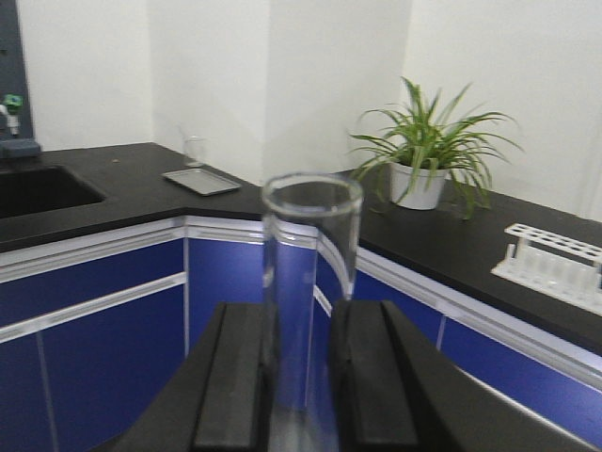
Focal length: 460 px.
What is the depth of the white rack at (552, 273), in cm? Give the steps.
Physical size ≈ 12.3 cm
Edges: (546, 294), (565, 237)
Size in pixels = √((565 - 546)² + (294 - 237)²) = 60 px
Depth = focal length × physical size / size in pixels = 460 × 12.3 / 60 = 94.3 cm
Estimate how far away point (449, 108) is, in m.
1.710
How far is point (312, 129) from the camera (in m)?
1.554
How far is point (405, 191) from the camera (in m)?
1.298
